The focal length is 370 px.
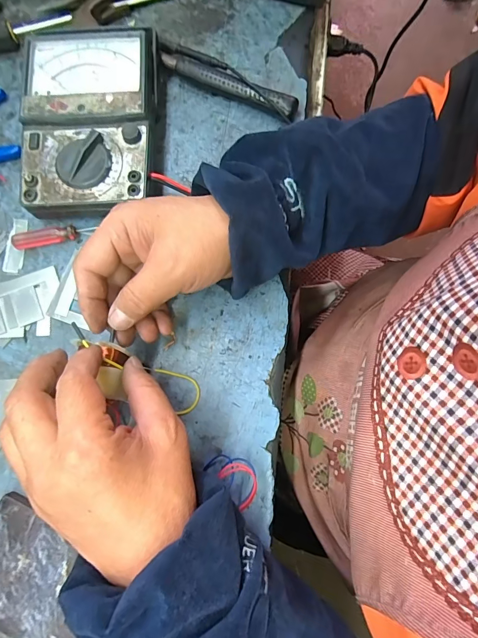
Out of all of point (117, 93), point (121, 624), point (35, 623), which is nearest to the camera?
point (121, 624)

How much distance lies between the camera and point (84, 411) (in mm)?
197

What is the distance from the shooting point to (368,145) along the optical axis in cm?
28.7

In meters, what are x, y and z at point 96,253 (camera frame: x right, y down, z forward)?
(-0.096, -0.043, 0.245)

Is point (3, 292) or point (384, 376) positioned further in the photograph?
point (3, 292)

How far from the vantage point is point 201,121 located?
36.7cm

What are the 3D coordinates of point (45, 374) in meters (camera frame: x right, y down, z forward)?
(-0.121, 0.035, 0.229)

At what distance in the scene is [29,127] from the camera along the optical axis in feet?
1.053

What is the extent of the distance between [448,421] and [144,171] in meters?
0.288

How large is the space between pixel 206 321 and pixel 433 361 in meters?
0.189

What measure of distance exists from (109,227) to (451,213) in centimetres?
27.8

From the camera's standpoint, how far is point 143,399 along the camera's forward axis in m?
0.238

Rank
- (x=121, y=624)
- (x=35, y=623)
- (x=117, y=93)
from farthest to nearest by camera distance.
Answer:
(x=117, y=93) > (x=35, y=623) > (x=121, y=624)

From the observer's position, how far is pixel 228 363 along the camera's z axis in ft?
1.026

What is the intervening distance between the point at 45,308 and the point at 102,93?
0.195m

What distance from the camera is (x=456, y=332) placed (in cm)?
17.0

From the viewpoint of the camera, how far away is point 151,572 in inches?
7.07

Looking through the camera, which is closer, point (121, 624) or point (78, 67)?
point (121, 624)

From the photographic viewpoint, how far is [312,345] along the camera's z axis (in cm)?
36.6

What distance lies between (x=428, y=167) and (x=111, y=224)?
264 mm

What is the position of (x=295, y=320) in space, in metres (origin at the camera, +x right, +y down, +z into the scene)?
(0.071, 0.002, 0.462)

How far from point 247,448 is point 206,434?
0.036 meters

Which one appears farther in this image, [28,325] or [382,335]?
[28,325]
